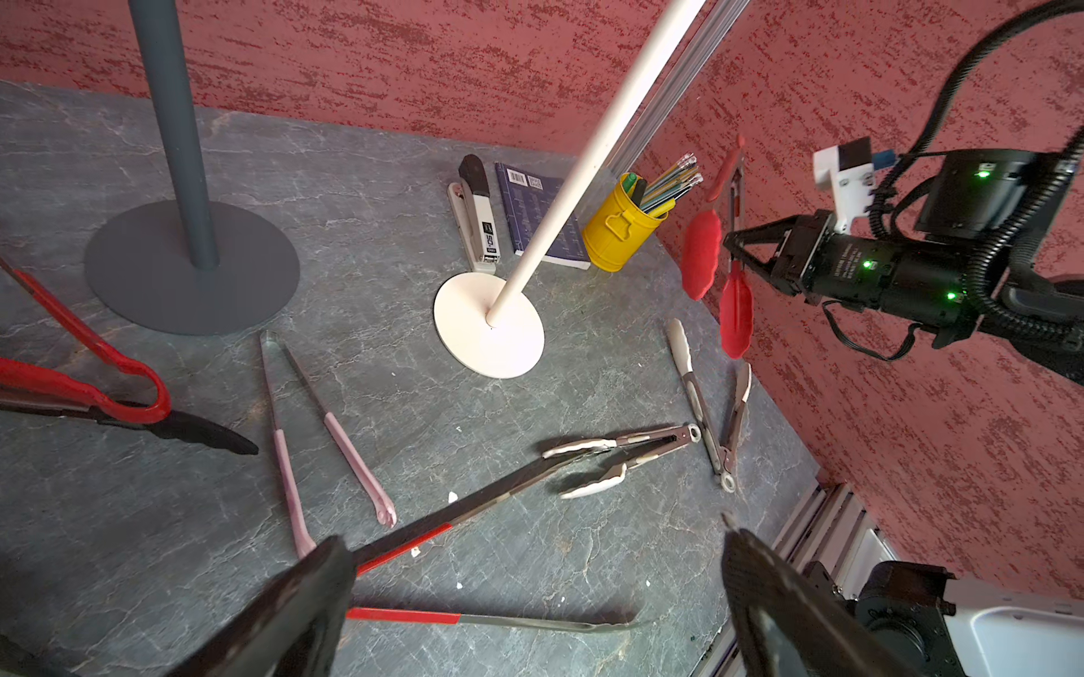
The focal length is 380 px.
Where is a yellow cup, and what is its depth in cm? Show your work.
Location: (619, 229)
Endpoints: (599, 208), (640, 245)
Apparent span = sqrt((640 - 599)^2 + (245 - 208)^2) = 55 px
Real span ≈ 8.3 cm
Distance from the camera = focal length * real span / apparent span = 380 * 8.3 / 55 = 57.3 cm
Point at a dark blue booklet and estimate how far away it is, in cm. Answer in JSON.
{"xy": [528, 191], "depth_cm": 63.0}
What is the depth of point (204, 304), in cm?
31.4
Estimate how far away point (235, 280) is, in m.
0.336
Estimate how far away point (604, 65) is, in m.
0.646
